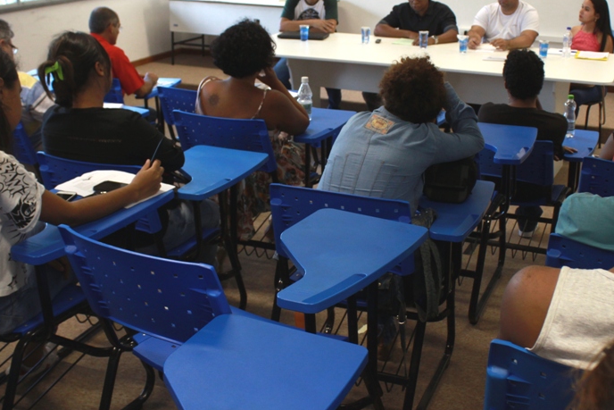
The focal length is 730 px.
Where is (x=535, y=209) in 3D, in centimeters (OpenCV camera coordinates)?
(113, 2, 356)

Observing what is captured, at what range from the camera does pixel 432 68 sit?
2.37 meters

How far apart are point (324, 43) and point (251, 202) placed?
278 centimetres

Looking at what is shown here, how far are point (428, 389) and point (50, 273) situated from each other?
126 centimetres

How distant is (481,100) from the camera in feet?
16.3

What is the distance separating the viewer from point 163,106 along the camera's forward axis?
13.2ft

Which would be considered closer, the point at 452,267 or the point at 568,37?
the point at 452,267

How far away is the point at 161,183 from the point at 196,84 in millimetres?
5262

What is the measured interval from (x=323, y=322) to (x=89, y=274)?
1.31 meters

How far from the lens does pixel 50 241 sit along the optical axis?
195cm

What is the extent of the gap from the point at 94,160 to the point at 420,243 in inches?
51.2

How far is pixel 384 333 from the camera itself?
8.20ft

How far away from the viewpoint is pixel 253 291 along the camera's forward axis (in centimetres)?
319

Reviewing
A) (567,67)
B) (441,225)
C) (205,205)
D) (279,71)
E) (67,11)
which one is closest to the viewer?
(441,225)

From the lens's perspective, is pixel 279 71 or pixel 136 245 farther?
pixel 279 71

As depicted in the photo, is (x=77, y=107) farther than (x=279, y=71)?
No

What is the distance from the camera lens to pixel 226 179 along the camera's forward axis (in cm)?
241

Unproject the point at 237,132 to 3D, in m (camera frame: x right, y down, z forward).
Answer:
(-0.29, -0.30, 3.05)

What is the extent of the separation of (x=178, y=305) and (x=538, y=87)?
2420 mm

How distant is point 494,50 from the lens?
529 cm

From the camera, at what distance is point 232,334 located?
1.37 meters

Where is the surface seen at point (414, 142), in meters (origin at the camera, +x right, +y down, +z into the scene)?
(0.34, -0.20, 2.32)

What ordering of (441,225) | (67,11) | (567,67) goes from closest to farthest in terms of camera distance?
1. (441,225)
2. (567,67)
3. (67,11)
